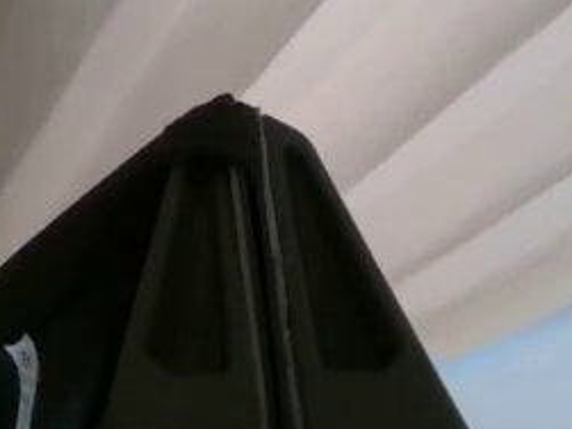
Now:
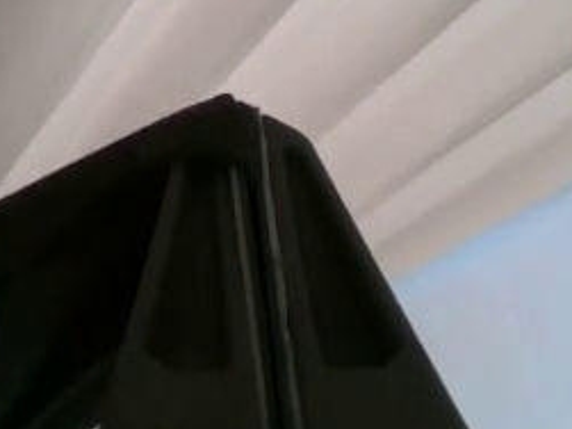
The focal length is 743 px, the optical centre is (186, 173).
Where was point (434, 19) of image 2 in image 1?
[401, 124]
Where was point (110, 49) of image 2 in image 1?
[43, 143]
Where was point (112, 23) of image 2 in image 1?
[41, 119]
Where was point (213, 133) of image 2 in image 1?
on the gripper
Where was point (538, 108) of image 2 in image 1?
[533, 220]
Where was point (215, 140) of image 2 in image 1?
on the gripper
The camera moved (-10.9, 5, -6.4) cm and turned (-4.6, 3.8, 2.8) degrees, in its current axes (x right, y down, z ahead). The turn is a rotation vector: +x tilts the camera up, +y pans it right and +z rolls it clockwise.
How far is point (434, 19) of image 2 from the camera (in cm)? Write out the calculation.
In image 1: (401, 124)
Lens distortion: small
Without the rotation = (401, 124) rotated by (4.6, -3.8, -2.8) degrees = (346, 56)
Parallax in x = 346 − 434 = -88 px
Pixels from centre = 346 − 186 = 160 px
Depth = (focal length × move right − pixels from centre × move ahead) ÷ parallax = (743 × (-10.9) − 160 × (-6.4)) ÷ (-88) = (-8098.7 − (-1024)) ÷ (-88) = -7074.7 ÷ (-88) = 80.4 cm
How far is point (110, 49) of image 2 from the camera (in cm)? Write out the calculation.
In image 1: (43, 143)
Lens distortion: small
Without the rotation = (43, 143) rotated by (4.6, -3.8, -2.8) degrees = (-13, 90)
Parallax in x = -13 − 110 = -123 px
Pixels from centre = -13 − 186 = -199 px
Depth = (focal length × move right − pixels from centre × move ahead) ÷ parallax = (743 × (-10.9) − (-199) × (-6.4)) ÷ (-123) = (-8098.7 − 1273.6) ÷ (-123) = -9372.3 ÷ (-123) = 76.2 cm
